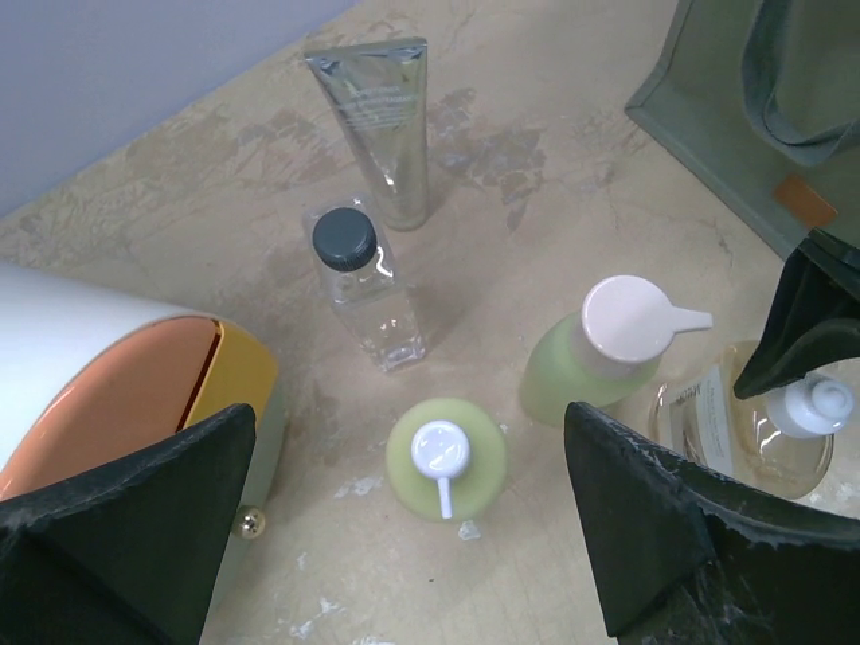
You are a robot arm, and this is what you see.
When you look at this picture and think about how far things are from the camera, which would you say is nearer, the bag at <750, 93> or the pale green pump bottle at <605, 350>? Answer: the pale green pump bottle
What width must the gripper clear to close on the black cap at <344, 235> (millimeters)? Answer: about 34 millimeters
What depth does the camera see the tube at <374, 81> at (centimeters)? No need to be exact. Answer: about 34 centimeters
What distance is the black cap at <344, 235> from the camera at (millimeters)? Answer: about 296 millimeters
